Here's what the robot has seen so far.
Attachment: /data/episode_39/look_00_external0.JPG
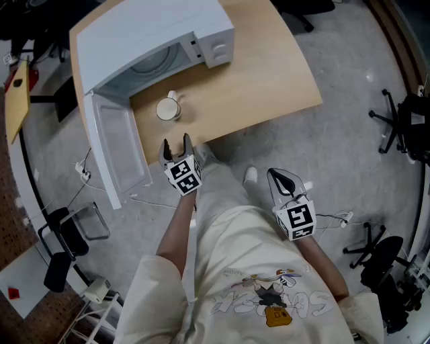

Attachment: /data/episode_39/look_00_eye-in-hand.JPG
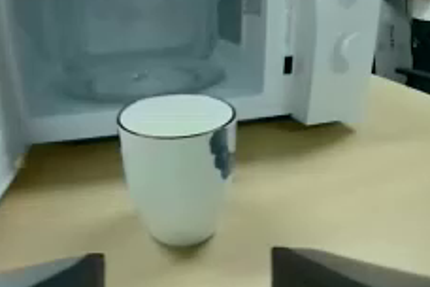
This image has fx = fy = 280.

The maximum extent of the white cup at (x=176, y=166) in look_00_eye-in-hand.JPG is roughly 12 cm.
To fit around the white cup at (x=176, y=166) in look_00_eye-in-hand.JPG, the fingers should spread 7 cm.
